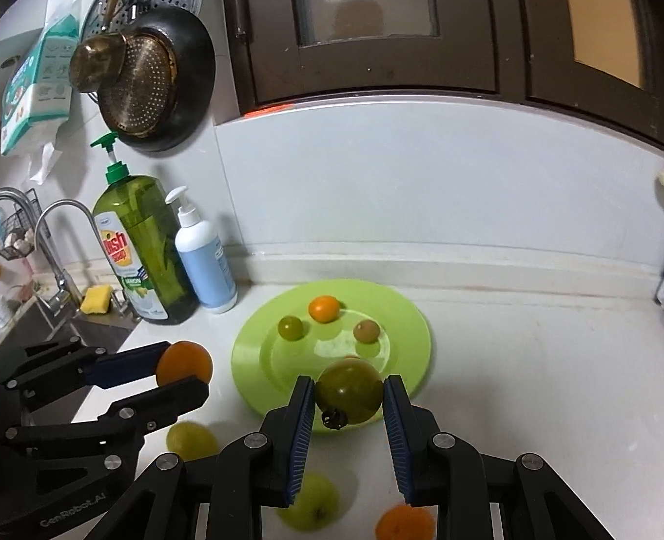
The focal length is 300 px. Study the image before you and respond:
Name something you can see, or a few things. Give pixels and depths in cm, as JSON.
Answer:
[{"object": "green fruit", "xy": [349, 390], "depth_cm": 10.3}]

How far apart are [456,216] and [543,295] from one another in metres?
0.18

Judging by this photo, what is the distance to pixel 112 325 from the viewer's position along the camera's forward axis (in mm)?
463

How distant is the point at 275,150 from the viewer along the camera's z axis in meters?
0.36

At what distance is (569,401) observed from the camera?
0.21 m

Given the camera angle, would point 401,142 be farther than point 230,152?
No

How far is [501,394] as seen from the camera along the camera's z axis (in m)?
0.25

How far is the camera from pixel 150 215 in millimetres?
337

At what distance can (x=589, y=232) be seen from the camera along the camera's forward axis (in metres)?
0.30

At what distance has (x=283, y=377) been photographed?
30.0 cm

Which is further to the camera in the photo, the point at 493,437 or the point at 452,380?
the point at 452,380

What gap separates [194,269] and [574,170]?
508 millimetres

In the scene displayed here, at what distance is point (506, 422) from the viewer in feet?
0.72

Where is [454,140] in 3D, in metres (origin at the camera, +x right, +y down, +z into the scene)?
(0.137, -0.153, 0.304)

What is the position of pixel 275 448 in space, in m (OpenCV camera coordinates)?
(-0.016, 0.048, 0.070)

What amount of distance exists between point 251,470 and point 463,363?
0.929 feet

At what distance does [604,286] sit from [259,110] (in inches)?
22.63

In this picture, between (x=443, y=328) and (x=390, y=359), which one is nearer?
(x=390, y=359)
